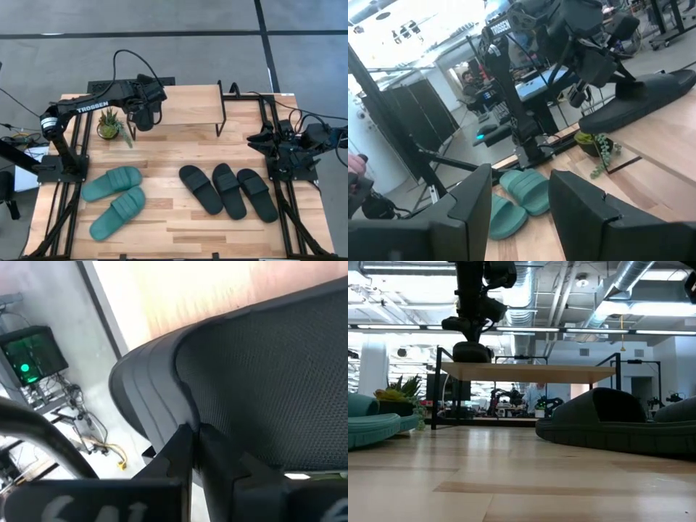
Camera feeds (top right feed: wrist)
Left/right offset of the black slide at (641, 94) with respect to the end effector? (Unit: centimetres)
right by 26.8
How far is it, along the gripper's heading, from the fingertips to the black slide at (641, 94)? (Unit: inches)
14.0
